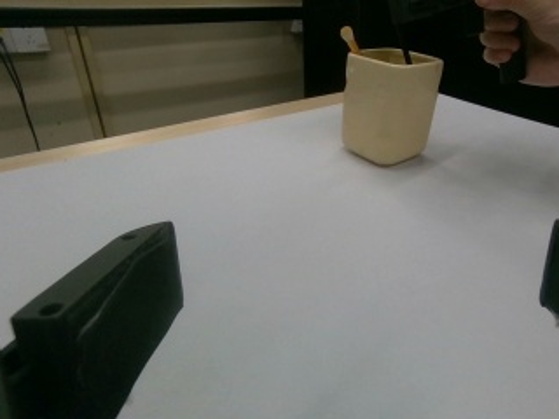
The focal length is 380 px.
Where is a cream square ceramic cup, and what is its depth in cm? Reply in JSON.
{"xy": [392, 91], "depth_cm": 37.4}
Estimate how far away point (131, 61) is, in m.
1.36
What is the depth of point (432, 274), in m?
0.27
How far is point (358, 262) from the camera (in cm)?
28.2
